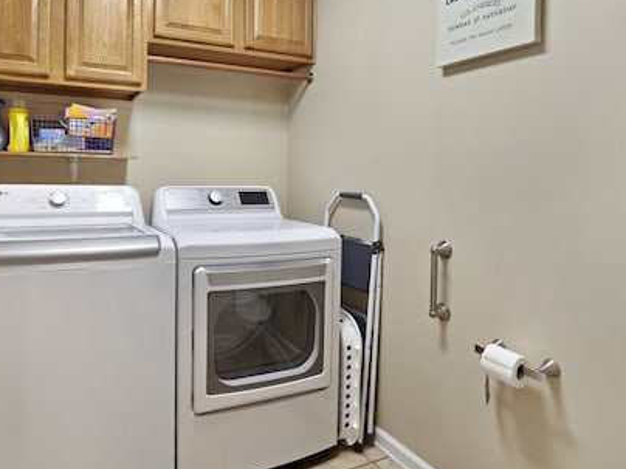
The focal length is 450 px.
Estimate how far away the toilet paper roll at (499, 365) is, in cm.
139.1
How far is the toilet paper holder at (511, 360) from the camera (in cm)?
134.7
